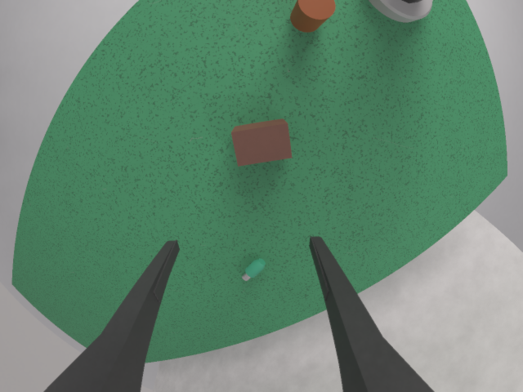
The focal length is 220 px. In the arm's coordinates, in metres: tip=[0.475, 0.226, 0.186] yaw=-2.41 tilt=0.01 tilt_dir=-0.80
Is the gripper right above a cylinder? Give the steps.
Cylinder: pixel (311, 14)
Spot straight below the gripper: (249, 159)
Error right in the image ≈ 0.055 m
Error up in the image ≈ 0.136 m
Image right, in the arm's axes = (cos(yaw), sin(yaw)) = (cos(-2.41), sin(-2.41)) = (-0.744, -0.668)
Image up, in the arm's axes = (-sin(yaw), cos(yaw)) = (0.668, -0.744)
Move = error right × image right + error up × image up = 0.055 × (-0.744, -0.668) + 0.136 × (0.668, -0.744) = (0.050, -0.138) m
Target = tip + move = (0.475, 0.226) + (0.050, -0.138) = (0.525, 0.088) m
Distance to move = √(0.050² + (-0.138)²) = 0.147 m
Lined up (within 0.02 m)? 0.147 ≥ 0.02, so no
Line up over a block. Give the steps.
Block: pixel (261, 142)
Spot straight below the gripper: (249, 159)
Error right in the image ≈ 0.013 m
Error up in the image ≈ 0.026 m
Image right, in the arm's axes = (cos(yaw), sin(yaw)) = (cos(-2.41), sin(-2.41)) = (-0.744, -0.668)
Image up, in the arm's axes = (-sin(yaw), cos(yaw)) = (0.668, -0.744)
Move = error right × image right + error up × image up = 0.013 × (-0.744, -0.668) + 0.026 × (0.668, -0.744) = (0.008, -0.028) m
Target = tip + move = (0.475, 0.226) + (0.008, -0.028) = (0.483, 0.198) m
Distance to move = √(0.008² + (-0.028)²) = 0.029 m
Lined up already (within 0.02 m)? 0.029 ≥ 0.02, so no
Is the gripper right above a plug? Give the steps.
Plug: pixel (253, 269)
Spot straight below the gripper: (249, 159)
Error right in the image ≈ -0.002 m
Error up in the image ≈ -0.140 m
Image right, in the arm's axes = (cos(yaw), sin(yaw)) = (cos(-2.41), sin(-2.41)) = (-0.744, -0.668)
Image up, in the arm's axes = (-sin(yaw), cos(yaw)) = (0.668, -0.744)
Move = error right × image right + error up × image up = -0.002 × (-0.744, -0.668) + (-0.140) × (0.668, -0.744) = (-0.092, 0.105) m
Target = tip + move = (0.475, 0.226) + (-0.092, 0.105) = (0.383, 0.331) m
Distance to move = √((-0.092)² + 0.105²) = 0.140 m
Lined up (within 0.02 m)? 0.140 ≥ 0.02, so no
